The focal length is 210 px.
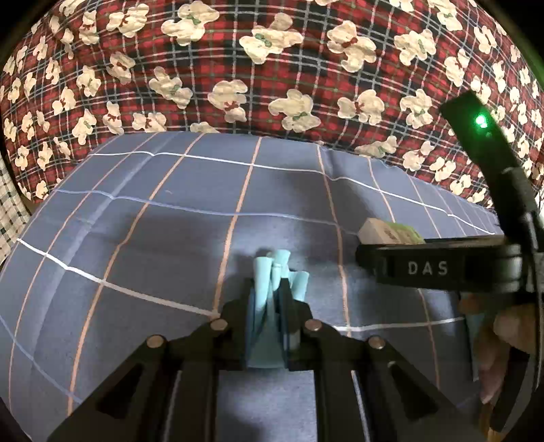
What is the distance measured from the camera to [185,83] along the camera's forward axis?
0.222 meters

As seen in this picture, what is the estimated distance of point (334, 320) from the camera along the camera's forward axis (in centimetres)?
12.4

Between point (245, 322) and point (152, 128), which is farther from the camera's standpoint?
point (152, 128)

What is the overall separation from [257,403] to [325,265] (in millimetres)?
109

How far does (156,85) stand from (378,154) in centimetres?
37.7

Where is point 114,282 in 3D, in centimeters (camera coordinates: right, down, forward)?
(-11.0, 3.6, 11.8)

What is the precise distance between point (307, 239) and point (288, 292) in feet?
0.260

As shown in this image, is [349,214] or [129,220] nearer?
[129,220]

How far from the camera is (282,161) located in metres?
0.252

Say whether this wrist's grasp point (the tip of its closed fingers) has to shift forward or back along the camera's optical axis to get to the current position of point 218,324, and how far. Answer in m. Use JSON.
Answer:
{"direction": "back", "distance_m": 0.059}

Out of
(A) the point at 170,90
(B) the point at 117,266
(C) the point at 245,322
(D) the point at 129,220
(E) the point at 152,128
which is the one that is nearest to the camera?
(C) the point at 245,322

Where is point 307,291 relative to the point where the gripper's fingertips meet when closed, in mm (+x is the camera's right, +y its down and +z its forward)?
(29, 6, 7)

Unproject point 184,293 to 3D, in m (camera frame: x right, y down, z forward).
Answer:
(-0.053, 0.040, 0.125)

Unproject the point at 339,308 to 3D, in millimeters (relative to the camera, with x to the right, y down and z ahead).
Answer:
(51, 53, 131)

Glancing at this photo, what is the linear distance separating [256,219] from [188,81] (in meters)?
0.229

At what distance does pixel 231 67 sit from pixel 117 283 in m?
0.272

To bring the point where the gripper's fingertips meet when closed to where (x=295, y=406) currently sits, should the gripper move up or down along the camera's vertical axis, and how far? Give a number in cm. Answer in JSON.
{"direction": "down", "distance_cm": 6.4}

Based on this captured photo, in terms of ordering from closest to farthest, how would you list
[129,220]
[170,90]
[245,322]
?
[245,322] → [129,220] → [170,90]

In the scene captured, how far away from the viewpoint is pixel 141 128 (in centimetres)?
29.2

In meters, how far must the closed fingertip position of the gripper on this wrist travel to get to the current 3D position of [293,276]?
0.020

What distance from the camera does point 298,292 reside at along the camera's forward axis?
127mm

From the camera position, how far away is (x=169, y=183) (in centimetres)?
19.8

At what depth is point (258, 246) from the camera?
15.9 cm

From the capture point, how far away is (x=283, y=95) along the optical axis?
0.777 feet

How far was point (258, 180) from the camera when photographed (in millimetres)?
219

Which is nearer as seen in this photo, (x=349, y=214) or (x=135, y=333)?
(x=135, y=333)

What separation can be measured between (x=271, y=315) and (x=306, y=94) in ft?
0.889
